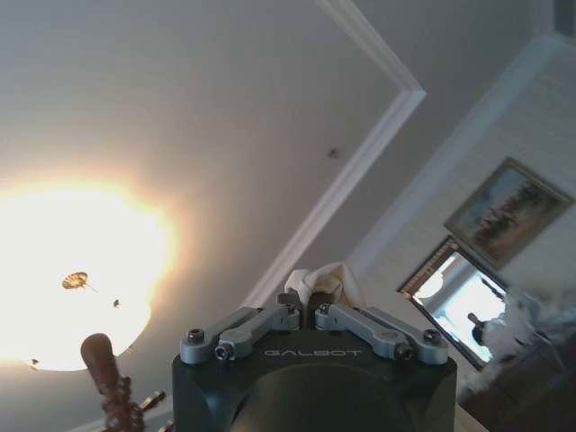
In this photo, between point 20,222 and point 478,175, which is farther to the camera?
point 478,175

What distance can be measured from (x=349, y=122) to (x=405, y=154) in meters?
0.80

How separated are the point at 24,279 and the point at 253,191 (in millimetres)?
1363

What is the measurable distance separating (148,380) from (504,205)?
365.8 cm

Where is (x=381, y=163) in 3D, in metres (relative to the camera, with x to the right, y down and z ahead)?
(0.799, -0.450, 2.891)

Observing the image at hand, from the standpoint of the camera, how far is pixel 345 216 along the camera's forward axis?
10.367 feet

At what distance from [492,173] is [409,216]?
0.83 metres

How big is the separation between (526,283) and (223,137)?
8.970 ft

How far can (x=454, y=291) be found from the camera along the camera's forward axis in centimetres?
320.7

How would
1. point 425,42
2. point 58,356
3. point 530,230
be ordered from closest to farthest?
point 58,356 < point 425,42 < point 530,230

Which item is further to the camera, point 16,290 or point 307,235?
point 307,235

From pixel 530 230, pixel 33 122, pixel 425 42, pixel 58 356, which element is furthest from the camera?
pixel 530 230

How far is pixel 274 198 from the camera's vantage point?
2590mm

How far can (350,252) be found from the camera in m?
3.82

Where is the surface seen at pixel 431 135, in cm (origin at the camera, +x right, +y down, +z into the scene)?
(130.5, -73.0, 309.9)

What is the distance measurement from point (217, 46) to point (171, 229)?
3.618 ft

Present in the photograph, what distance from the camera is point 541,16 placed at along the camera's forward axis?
2.74 m

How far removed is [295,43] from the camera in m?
1.79

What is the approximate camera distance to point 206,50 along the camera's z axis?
5.074ft

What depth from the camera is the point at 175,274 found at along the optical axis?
2.50 m

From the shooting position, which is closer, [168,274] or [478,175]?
[168,274]

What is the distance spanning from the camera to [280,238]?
301.2cm

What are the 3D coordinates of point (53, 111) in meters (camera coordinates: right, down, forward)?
(-0.891, -0.415, 1.354)
